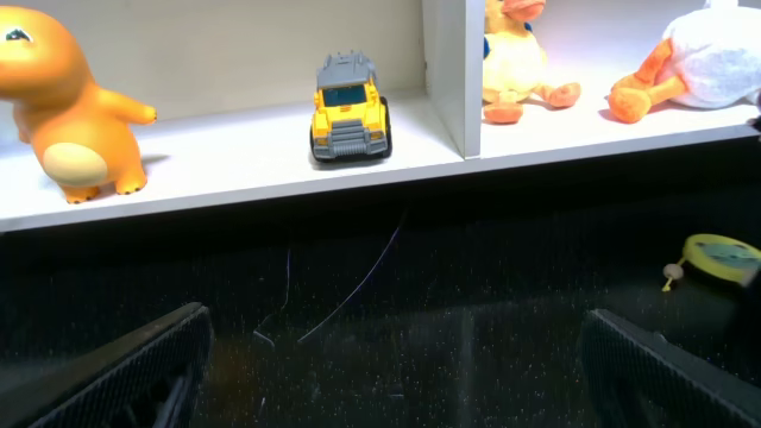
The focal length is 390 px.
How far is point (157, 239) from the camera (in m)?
0.430
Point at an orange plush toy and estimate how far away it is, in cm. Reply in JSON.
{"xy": [75, 117], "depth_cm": 27.9}
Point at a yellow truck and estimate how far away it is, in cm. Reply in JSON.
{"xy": [350, 132], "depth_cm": 28.4}
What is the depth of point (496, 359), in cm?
25.9
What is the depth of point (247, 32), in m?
0.416
